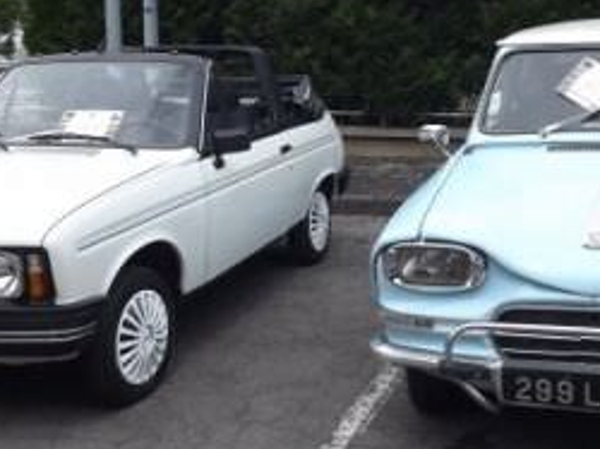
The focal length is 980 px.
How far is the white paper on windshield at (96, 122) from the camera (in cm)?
538.7
